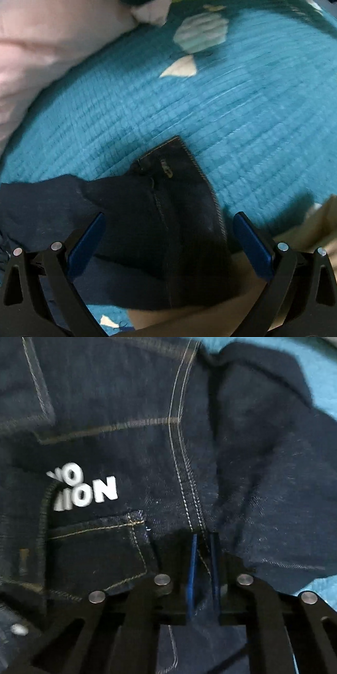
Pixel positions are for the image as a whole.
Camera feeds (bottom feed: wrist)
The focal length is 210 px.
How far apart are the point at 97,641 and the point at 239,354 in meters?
0.19

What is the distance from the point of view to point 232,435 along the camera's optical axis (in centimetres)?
13.3

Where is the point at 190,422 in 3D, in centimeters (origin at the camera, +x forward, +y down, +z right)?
(13.5, -5.7, 1.5)

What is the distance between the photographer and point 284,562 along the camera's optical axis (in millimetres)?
134

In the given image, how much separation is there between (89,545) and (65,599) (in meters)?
0.04

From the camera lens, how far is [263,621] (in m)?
0.05

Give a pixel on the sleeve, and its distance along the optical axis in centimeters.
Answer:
(304, 485), 13.3 centimeters

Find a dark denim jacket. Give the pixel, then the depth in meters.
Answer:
(120, 431), 0.129 meters

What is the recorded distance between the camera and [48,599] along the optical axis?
11.2 centimetres

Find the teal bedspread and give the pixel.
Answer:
(332, 380)

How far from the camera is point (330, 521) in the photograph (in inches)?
5.39

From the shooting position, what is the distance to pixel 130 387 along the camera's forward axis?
0.13 m

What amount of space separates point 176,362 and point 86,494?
11.3 cm

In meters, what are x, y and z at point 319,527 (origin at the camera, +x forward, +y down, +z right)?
(0.136, 0.021, 0.121)

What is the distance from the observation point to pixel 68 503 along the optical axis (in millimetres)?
123

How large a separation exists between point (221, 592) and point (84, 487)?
0.325 ft

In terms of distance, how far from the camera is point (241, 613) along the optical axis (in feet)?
0.21
